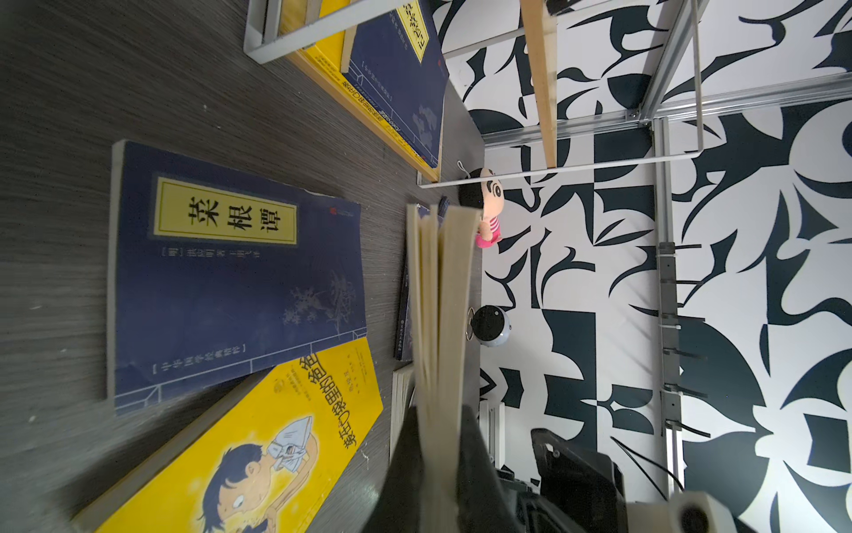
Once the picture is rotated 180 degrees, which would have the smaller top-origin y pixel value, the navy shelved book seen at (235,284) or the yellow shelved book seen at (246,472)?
The yellow shelved book.

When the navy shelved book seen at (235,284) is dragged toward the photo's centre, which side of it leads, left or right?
Right.

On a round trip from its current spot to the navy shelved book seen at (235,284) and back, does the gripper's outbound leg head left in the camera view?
Yes.

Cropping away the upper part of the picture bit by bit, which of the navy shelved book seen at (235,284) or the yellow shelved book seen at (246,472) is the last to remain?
The yellow shelved book.

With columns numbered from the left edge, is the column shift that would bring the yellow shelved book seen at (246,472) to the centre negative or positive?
Positive.

